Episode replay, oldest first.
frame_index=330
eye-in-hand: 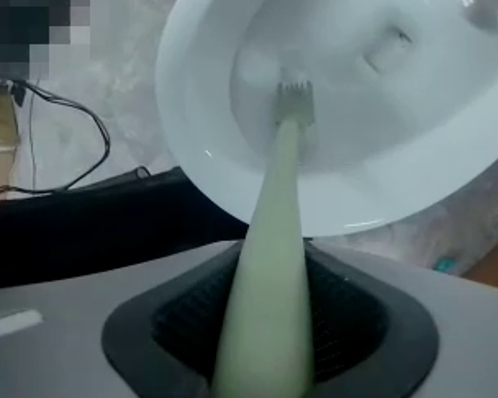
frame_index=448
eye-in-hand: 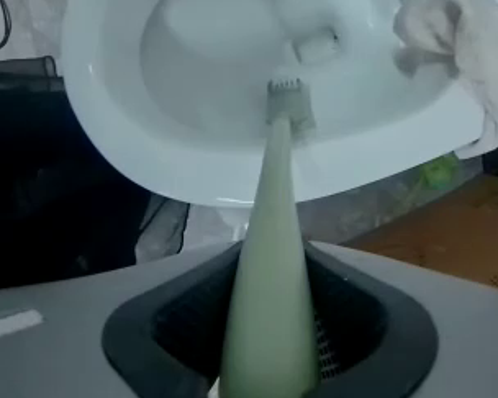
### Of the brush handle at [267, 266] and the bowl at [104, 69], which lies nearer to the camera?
Should be the brush handle.

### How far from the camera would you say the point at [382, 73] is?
Its depth is about 30.0 centimetres.

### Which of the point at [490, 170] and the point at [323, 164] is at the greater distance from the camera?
Looks like the point at [490, 170].

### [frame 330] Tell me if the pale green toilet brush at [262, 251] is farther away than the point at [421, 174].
no

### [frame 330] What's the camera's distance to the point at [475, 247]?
It's roughly 48.9 centimetres from the lens.

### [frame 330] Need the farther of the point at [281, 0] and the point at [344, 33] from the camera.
The farther one is the point at [344, 33].

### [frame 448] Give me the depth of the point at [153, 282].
It's about 7.6 centimetres away.

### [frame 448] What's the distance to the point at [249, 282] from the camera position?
Close to 9.0 centimetres.

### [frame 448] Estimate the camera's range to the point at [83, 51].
The point at [83, 51] sits about 17.8 centimetres away.

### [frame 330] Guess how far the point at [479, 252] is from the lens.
The point at [479, 252] sits about 48.8 centimetres away.

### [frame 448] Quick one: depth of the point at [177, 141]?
I'd estimate 21.0 centimetres.

